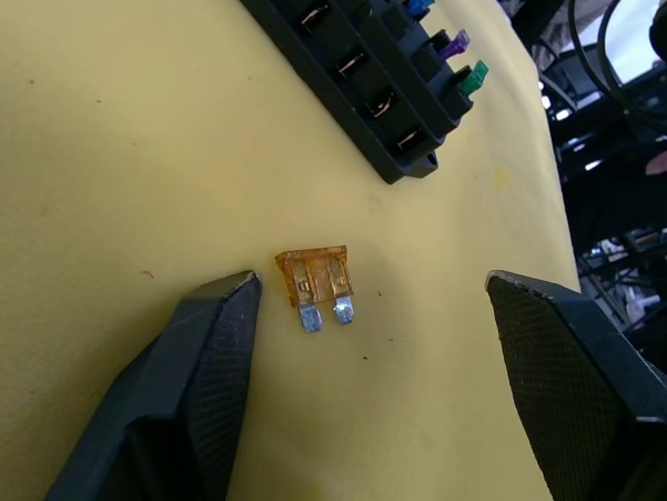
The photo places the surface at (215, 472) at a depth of 2.5 in.
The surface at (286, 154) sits 4.7 in from the camera.
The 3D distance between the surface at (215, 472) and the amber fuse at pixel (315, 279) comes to 2.0 in.
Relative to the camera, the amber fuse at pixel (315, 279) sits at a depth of 4.1 in.
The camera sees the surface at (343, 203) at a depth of 5.1 in.
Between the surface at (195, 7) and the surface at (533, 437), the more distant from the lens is the surface at (195, 7).
